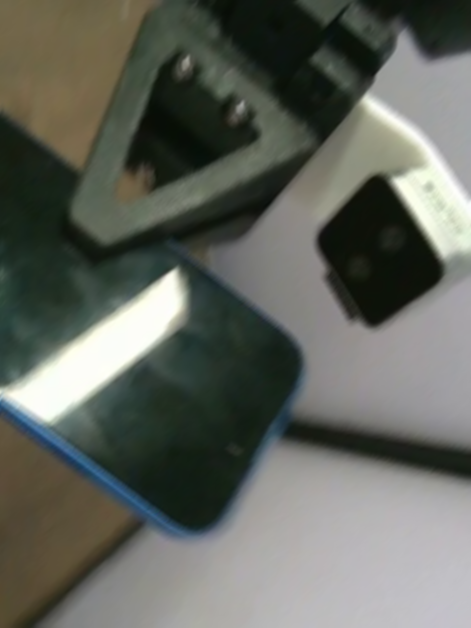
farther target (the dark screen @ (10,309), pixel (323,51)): pixel (323,51)
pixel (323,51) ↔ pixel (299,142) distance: 27 mm
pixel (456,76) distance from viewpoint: 627 mm
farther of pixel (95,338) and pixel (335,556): pixel (335,556)
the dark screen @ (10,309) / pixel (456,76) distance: 578 mm
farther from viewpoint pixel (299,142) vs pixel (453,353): pixel (453,353)
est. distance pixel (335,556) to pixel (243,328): 553 mm
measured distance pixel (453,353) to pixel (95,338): 626 mm
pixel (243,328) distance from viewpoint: 182 mm
